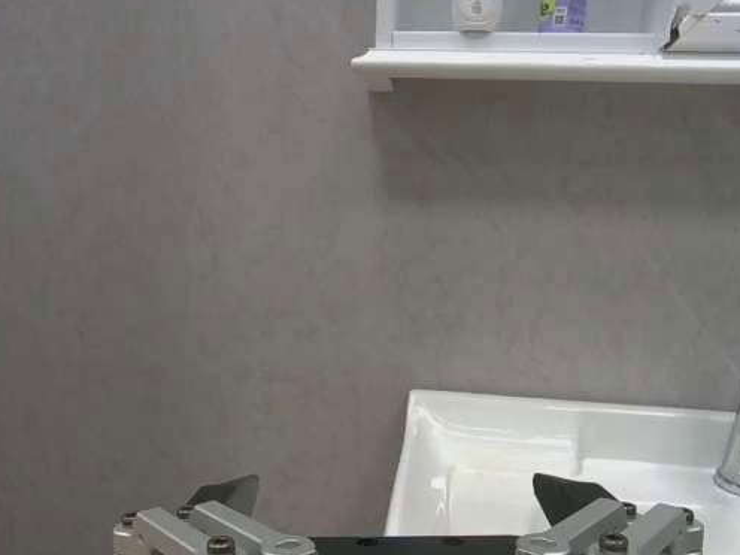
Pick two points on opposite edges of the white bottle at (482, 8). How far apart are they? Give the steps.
Actual size: about 4.6 cm
Opposite edges: (452, 8), (500, 8)
Size in pixels = 500 - 452 = 48 px
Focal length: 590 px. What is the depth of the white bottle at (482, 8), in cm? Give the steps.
Depth = focal length * actual size / size in pixels = 590 * 4.6 / 48 = 56.5 cm
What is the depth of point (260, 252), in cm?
74.8
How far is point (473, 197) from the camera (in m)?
0.697
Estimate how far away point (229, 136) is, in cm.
71.0
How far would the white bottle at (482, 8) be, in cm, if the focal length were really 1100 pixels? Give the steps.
Depth = focal length * actual size / size in pixels = 1100 * 4.6 / 48 = 105.4 cm
